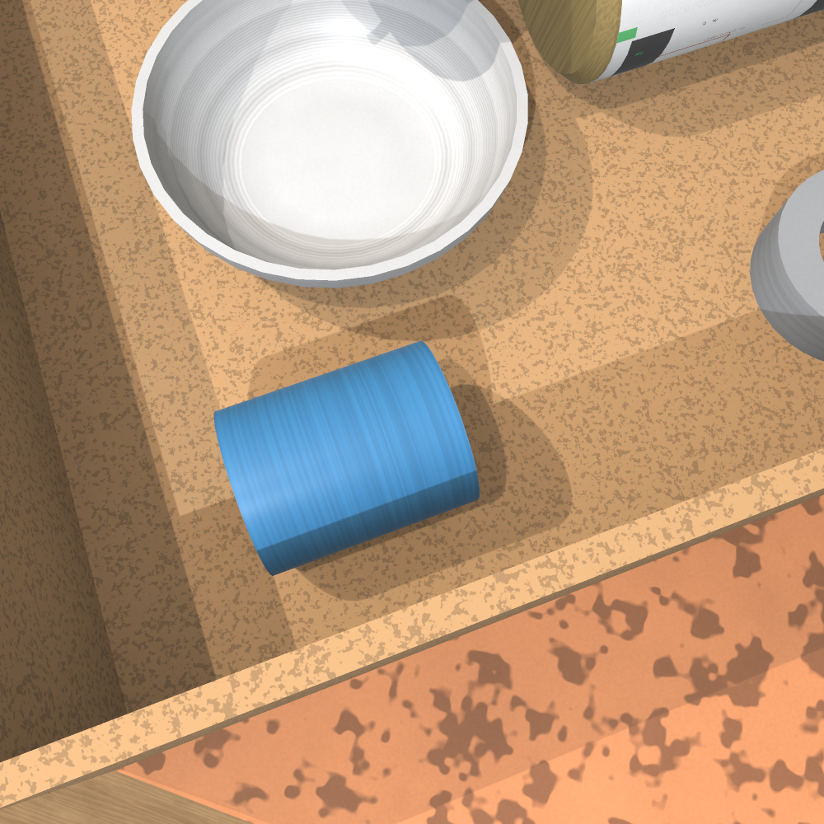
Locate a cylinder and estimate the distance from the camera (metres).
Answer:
(347, 456), 0.179 metres

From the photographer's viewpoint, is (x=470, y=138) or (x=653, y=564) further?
(x=470, y=138)

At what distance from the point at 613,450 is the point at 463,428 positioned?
6.0 centimetres

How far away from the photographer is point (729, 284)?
238mm

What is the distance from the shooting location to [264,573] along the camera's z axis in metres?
0.212

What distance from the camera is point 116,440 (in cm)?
22.3

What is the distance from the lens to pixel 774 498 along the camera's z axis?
14.6 centimetres

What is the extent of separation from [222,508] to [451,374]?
7.2 centimetres

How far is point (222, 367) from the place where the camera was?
22.9 cm

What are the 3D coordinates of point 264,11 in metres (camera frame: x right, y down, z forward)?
(-0.044, -0.119, 0.243)

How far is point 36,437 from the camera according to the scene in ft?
0.677

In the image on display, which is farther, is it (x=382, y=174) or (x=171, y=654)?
(x=382, y=174)

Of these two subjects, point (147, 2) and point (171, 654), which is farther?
point (147, 2)

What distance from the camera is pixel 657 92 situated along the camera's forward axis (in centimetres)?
25.8

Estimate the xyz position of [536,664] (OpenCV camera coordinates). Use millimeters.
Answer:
(32, 64, 209)

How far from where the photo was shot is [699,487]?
0.220 metres

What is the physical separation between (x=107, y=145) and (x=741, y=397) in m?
0.202

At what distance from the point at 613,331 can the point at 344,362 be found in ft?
0.253
